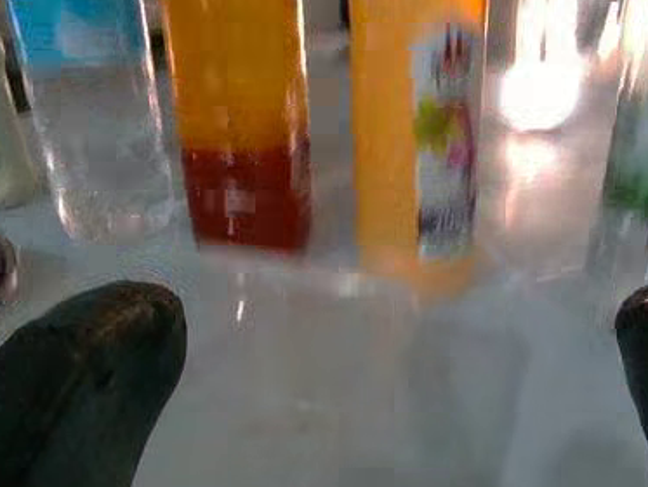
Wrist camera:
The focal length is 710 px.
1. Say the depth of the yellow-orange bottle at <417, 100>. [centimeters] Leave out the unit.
26.2
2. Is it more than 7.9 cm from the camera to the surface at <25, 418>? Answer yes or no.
no
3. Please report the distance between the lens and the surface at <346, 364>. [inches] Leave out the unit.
10.1
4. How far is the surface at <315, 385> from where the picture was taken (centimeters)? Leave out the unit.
24.4
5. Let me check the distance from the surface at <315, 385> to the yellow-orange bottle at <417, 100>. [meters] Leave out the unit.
0.111
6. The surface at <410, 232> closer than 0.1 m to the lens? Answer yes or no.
no
